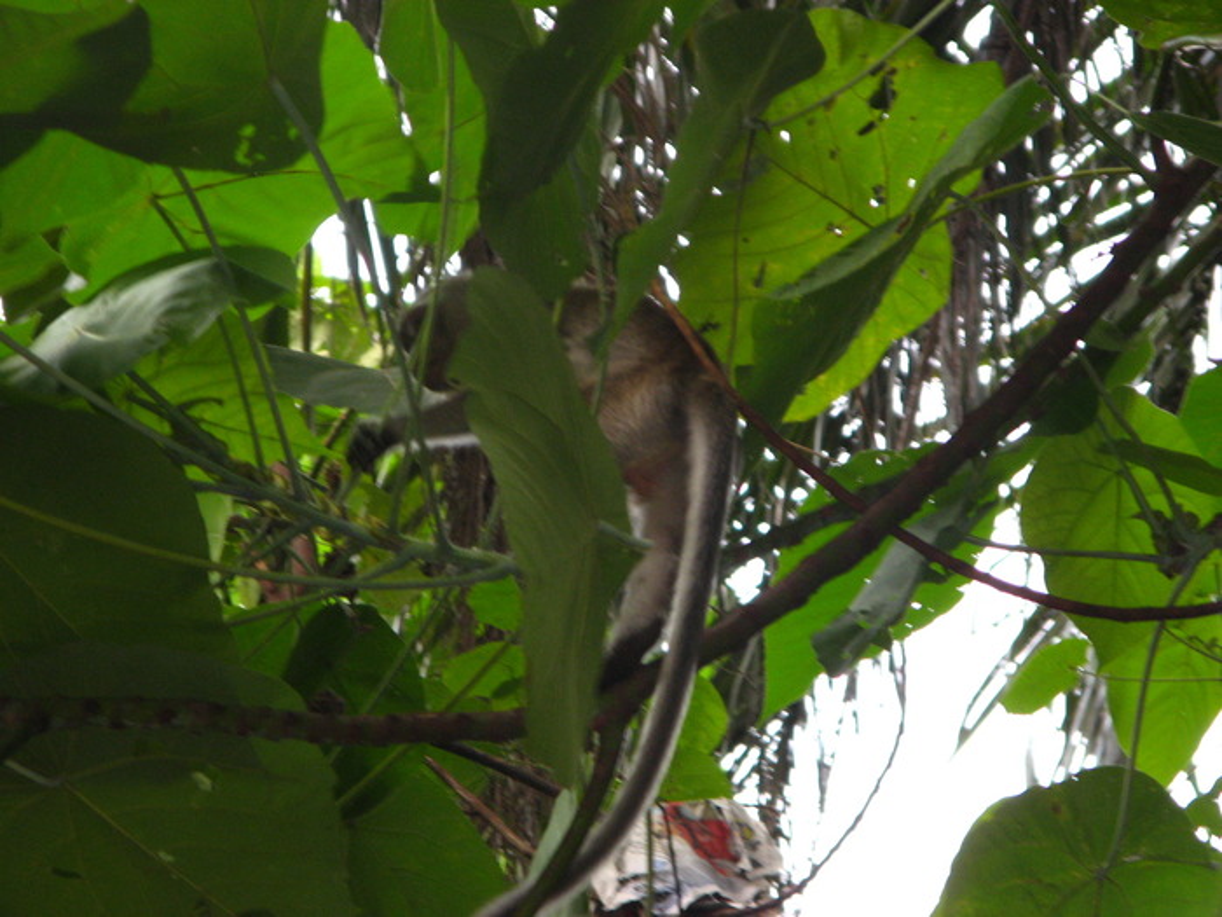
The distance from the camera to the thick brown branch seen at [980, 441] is 1.28 m.
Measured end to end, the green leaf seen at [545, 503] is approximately 0.29 m.
